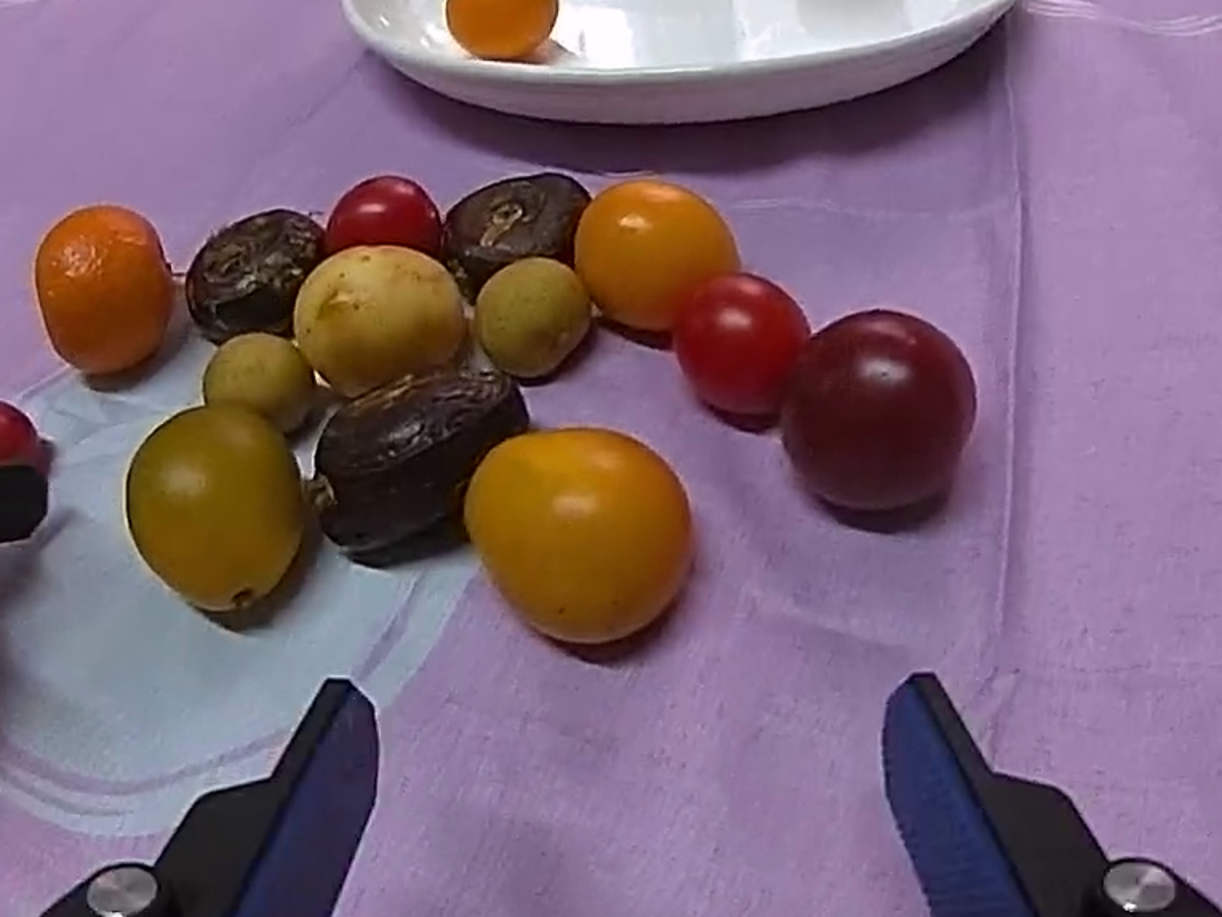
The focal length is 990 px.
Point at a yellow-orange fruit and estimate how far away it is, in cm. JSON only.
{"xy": [579, 533], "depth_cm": 16.2}
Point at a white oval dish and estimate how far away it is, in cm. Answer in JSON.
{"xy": [683, 95], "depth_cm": 25.7}
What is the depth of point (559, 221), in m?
0.24
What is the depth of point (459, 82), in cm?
27.4
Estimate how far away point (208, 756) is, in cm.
16.9
